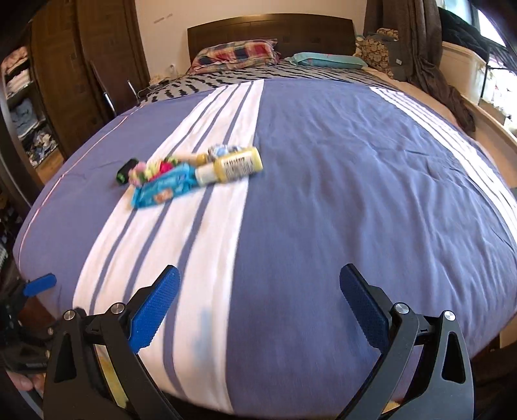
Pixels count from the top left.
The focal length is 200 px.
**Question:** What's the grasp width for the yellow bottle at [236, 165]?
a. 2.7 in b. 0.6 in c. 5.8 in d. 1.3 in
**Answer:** d

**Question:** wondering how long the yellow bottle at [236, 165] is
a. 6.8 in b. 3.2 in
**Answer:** b

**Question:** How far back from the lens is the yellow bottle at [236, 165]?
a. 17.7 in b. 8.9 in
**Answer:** b

